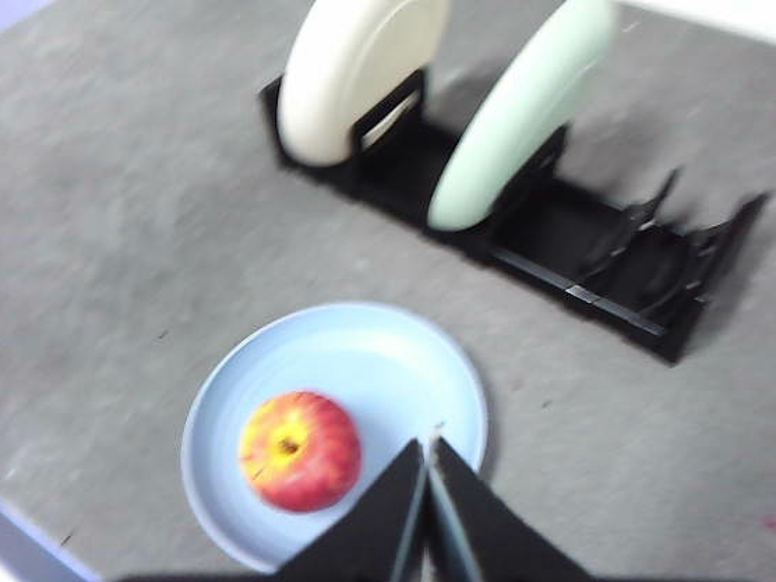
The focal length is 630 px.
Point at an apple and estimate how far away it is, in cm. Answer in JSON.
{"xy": [299, 443], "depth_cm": 36.4}
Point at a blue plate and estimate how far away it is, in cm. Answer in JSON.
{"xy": [385, 363], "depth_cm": 47.2}
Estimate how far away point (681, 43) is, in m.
0.683
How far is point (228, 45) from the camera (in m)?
0.715
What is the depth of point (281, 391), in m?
0.460
